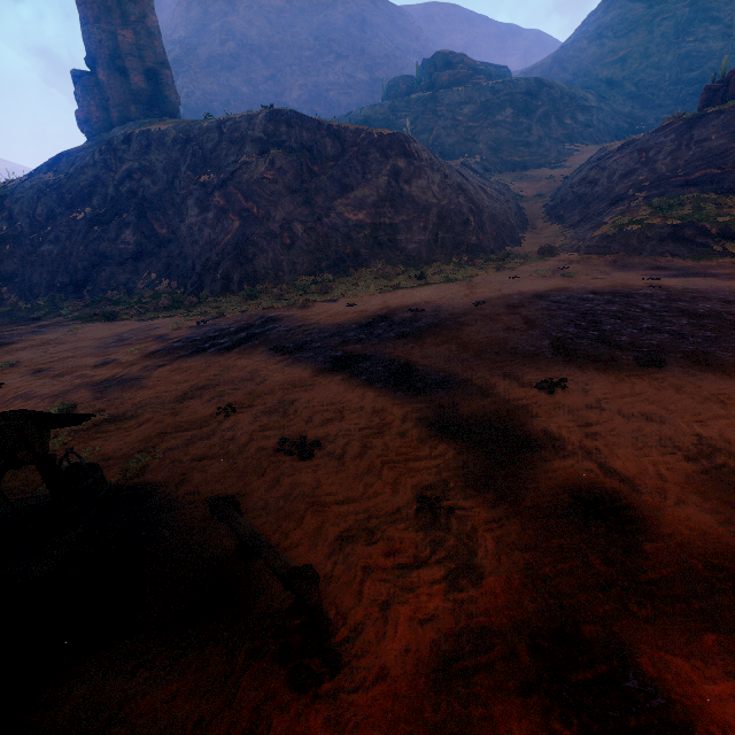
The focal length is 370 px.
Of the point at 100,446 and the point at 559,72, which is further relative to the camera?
the point at 559,72

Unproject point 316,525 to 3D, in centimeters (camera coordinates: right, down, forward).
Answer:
(-69, 214, 499)

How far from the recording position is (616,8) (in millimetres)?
65125

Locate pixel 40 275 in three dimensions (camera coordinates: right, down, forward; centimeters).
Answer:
(-2467, -698, 2775)

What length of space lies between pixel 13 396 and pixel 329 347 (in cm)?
949

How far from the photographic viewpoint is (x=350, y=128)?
29641 mm

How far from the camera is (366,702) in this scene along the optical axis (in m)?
3.12

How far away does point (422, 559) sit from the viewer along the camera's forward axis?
171 inches

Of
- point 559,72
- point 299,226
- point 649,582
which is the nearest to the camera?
point 649,582

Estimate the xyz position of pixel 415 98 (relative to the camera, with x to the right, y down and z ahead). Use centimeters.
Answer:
(727, -4111, 5609)

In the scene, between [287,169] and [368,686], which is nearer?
[368,686]

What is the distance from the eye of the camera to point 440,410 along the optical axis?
24.4 ft

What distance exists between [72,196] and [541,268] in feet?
126

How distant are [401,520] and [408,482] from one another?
0.73 m

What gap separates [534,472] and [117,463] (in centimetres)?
739

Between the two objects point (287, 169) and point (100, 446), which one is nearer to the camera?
point (100, 446)

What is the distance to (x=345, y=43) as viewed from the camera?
7831cm

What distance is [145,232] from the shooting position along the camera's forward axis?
94.1 feet

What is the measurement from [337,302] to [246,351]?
271 inches

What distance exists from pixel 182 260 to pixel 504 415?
27.6m

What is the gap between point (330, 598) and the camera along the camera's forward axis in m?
4.01

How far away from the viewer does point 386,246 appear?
81.6 feet

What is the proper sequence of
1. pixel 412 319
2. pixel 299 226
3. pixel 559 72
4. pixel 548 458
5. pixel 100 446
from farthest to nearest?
pixel 559 72
pixel 299 226
pixel 412 319
pixel 100 446
pixel 548 458
